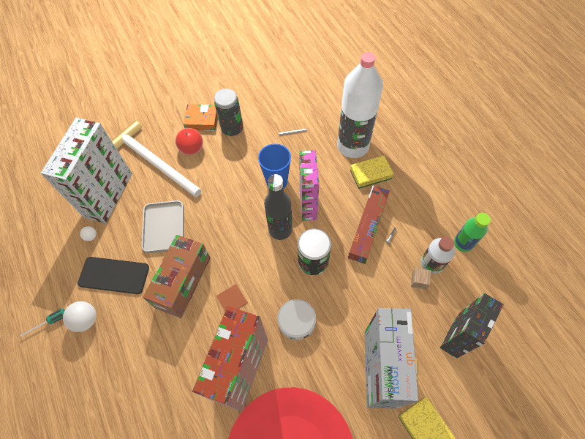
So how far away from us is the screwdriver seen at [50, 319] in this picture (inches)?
39.3

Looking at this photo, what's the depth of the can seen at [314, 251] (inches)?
37.9

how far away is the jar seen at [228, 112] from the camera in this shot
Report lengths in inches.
45.0

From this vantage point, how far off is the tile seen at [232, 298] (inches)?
40.6

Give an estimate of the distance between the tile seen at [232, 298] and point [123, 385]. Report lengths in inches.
11.5

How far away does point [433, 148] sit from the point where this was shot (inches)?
47.5

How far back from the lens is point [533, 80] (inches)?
51.4

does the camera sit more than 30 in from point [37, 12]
yes

